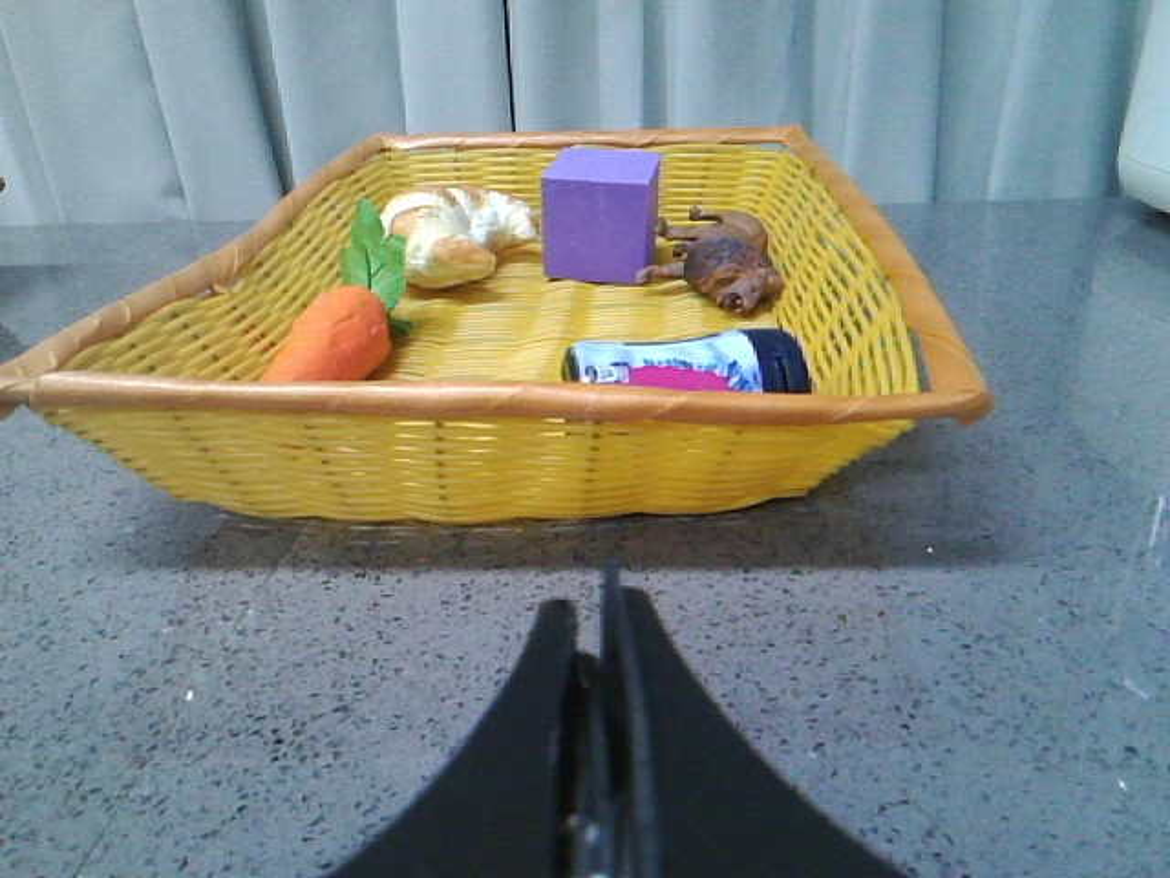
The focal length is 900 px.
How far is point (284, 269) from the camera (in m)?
0.453
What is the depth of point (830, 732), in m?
0.219
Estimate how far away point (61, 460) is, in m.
0.369
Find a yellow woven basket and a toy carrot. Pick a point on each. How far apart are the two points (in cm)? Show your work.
Yellow woven basket: at (468, 430), depth ≈ 25.4 cm
Toy carrot: at (339, 339), depth ≈ 38.2 cm
Gap in the image plane ≈ 8.0 cm
Depth gap = 38.2 − 25.4 = 12.8 cm
Straight-line distance = √(gap in the image plane² + depth gap²) = √(8.0² + 12.8²) = 15.1 cm
